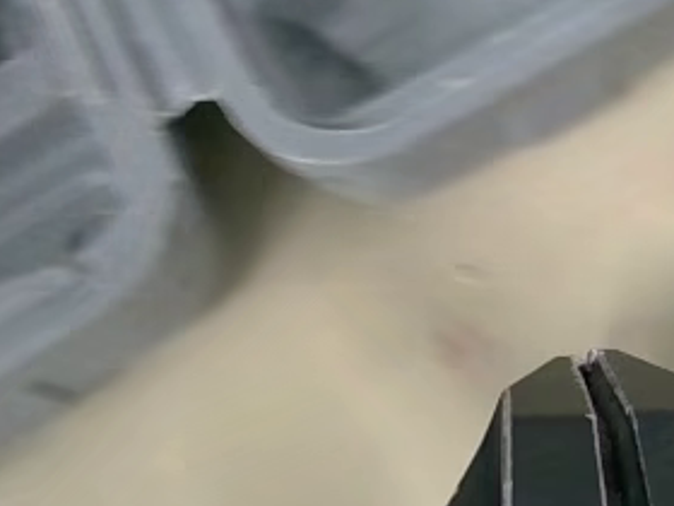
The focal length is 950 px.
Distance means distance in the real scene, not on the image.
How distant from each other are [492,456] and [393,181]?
0.043 m

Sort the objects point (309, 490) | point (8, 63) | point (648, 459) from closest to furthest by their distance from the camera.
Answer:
point (648, 459), point (309, 490), point (8, 63)

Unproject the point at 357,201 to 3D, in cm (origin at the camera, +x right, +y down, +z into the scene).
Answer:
(0.3, -0.6, 11.6)

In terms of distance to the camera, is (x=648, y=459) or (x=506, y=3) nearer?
(x=648, y=459)

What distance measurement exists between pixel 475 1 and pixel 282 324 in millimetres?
45

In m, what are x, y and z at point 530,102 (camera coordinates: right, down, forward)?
(0.022, -0.017, 0.107)

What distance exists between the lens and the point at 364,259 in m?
0.114

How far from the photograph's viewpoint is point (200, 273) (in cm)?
11.4

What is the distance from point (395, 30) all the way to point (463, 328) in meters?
0.036

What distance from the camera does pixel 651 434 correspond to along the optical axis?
69 millimetres

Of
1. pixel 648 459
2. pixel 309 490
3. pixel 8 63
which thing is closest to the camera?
pixel 648 459

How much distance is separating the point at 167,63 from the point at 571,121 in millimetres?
49

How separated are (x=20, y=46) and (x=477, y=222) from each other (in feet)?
0.204

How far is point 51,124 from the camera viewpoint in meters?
0.125

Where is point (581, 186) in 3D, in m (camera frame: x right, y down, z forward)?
(0.029, -0.008, 0.110)

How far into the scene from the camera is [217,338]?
0.380 feet

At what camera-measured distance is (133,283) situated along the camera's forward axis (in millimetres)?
104

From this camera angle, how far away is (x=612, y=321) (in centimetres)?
10.4

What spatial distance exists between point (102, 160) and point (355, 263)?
33mm

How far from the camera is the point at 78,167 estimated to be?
122mm

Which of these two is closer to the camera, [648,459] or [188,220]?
[648,459]

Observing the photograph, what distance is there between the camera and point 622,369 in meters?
0.090

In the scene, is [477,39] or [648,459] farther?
[477,39]
